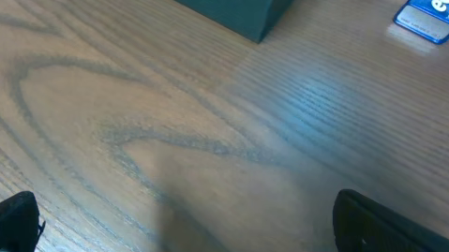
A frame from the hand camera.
Getting the TCP in line with the smaller blue pack at column 432, row 15 takes 18.6 centimetres to the right and 3.8 centimetres up.
Along the tool axis, the smaller blue pack at column 432, row 15 sits beyond the tool tip by 16.0 centimetres.
